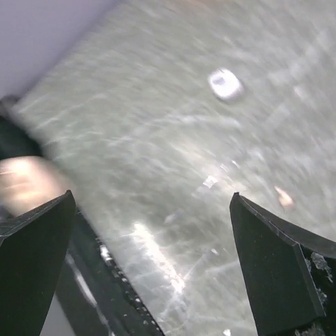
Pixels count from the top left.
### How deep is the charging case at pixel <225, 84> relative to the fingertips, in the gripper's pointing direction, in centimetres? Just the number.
35.0

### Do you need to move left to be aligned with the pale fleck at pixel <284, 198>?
No.

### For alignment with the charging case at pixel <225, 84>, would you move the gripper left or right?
right

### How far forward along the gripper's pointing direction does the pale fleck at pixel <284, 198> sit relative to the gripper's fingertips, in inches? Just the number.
5.4

